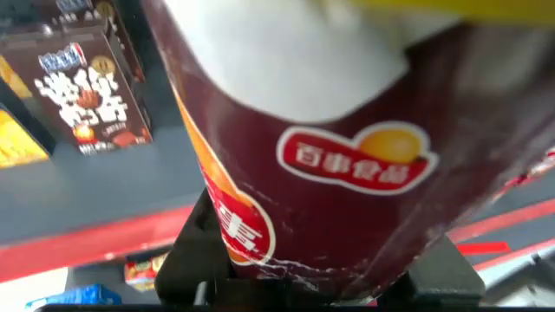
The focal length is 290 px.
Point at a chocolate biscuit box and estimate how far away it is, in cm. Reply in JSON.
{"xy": [64, 59], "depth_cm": 27.1}
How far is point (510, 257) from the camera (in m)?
1.016
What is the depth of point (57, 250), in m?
0.297
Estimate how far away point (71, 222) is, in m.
0.306
